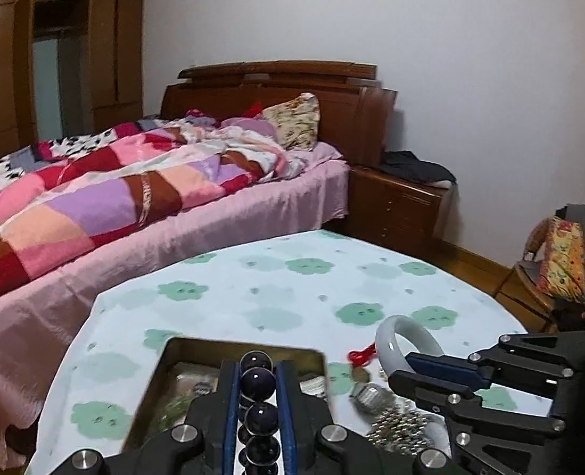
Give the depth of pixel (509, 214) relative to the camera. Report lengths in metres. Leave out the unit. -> 1.63
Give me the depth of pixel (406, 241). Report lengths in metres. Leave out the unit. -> 1.68
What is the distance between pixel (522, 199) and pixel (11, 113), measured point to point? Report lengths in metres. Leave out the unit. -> 3.96
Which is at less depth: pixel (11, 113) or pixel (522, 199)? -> pixel (522, 199)
